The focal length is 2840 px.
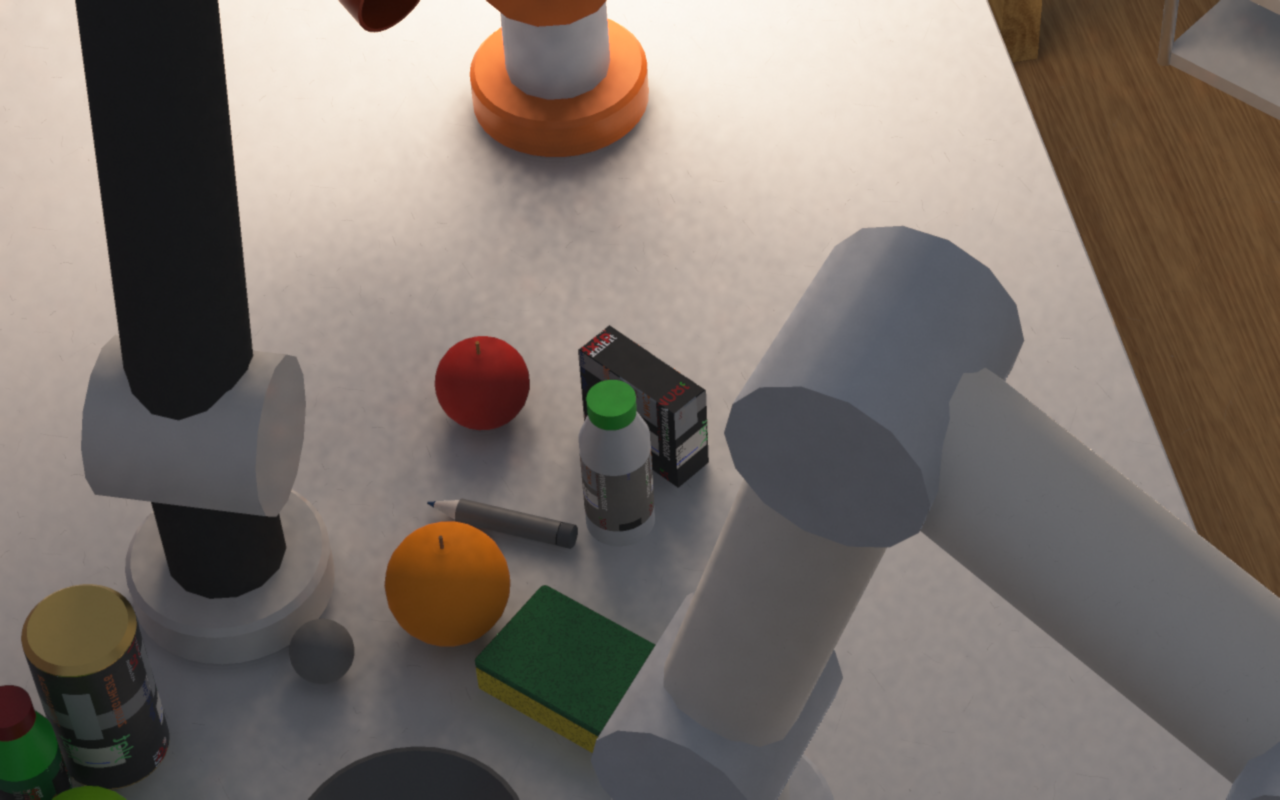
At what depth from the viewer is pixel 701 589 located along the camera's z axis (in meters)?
1.441

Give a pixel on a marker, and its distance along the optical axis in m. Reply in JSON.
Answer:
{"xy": [509, 522], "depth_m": 1.799}

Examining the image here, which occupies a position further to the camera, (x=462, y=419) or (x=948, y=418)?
(x=462, y=419)

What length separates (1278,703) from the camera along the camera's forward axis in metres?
1.204

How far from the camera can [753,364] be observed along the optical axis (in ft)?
6.229

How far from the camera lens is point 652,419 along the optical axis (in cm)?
180.0

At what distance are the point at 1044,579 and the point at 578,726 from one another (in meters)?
0.511

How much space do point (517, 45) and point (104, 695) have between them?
0.609 metres

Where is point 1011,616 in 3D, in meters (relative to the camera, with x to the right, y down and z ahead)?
(0.229, 0.133, 1.750)

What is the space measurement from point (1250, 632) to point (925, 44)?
3.162 ft

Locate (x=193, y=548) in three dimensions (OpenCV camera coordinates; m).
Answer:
(-0.268, 0.089, 1.706)

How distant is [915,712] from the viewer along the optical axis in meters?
1.705

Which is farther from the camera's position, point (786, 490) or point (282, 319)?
point (282, 319)

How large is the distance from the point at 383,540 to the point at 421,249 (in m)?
0.261

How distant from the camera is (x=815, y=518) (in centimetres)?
128.5

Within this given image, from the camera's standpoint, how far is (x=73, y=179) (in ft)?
6.717

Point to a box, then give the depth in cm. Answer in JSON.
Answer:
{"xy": [656, 401], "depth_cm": 178.4}

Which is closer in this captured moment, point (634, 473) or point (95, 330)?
point (634, 473)

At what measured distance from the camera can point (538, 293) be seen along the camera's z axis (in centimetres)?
195.1
